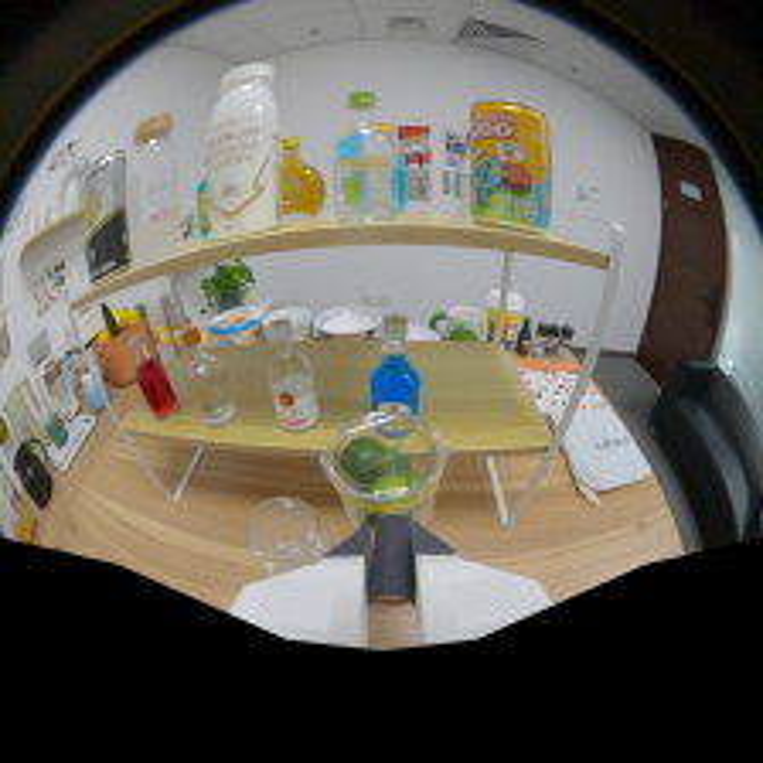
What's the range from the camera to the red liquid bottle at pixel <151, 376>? 9.4 in
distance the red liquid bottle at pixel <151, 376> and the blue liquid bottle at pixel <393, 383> 9.7 in
